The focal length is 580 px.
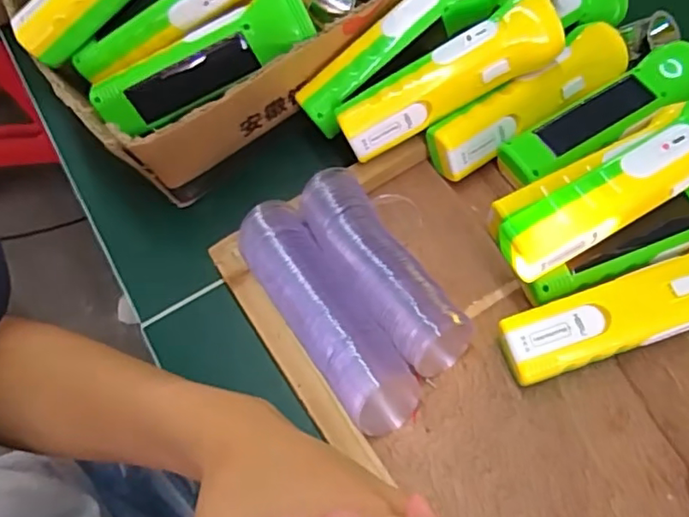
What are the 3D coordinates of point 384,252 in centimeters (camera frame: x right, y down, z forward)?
(2.6, -0.4, 36.8)

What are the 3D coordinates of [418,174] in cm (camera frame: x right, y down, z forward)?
(5.8, -6.5, 44.2)

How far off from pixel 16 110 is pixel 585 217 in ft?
5.20

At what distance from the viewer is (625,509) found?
0.32m

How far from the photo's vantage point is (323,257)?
1.240 feet

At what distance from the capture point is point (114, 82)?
0.41 metres

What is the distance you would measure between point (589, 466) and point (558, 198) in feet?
0.53

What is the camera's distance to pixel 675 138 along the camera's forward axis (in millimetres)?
327

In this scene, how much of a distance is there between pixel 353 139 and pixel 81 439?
24.8cm

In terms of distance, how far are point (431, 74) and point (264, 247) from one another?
16.5 centimetres

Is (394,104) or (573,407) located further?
(394,104)

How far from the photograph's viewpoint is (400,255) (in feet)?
1.20

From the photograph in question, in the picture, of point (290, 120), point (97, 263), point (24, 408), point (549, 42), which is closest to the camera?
point (24, 408)

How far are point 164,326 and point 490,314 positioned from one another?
22.5 cm

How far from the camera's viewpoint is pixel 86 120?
39.0cm

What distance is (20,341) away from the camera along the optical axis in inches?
13.67

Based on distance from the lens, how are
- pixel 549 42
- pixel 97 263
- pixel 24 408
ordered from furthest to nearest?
1. pixel 97 263
2. pixel 549 42
3. pixel 24 408

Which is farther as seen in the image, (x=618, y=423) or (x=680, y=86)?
(x=680, y=86)

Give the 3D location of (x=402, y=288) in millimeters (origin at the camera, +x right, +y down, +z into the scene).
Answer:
(36, 18, 354)

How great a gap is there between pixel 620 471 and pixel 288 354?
21.4cm

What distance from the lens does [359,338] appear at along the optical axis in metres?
0.34

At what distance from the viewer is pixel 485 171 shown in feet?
1.42
